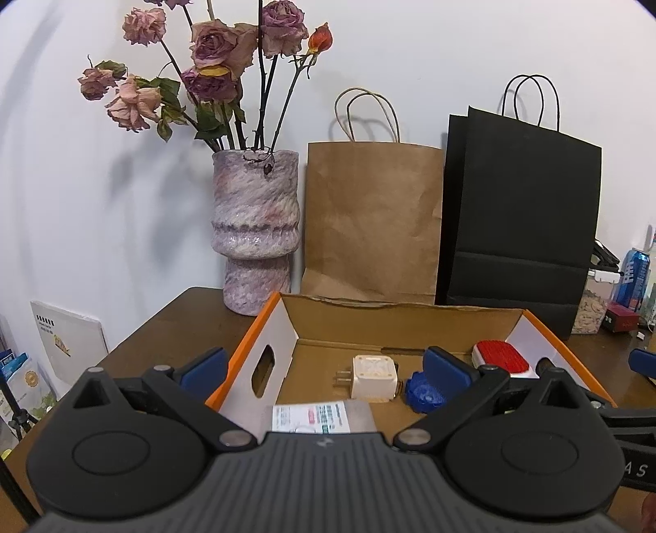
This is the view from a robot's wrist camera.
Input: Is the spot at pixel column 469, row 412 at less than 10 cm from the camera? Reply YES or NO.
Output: YES.
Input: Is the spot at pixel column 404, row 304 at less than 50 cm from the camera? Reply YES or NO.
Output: YES.
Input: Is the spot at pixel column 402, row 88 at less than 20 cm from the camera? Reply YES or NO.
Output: NO.
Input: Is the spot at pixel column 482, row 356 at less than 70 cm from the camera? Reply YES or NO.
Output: YES.
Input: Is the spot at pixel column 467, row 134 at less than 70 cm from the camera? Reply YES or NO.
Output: YES.
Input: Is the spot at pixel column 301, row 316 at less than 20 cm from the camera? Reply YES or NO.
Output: NO.
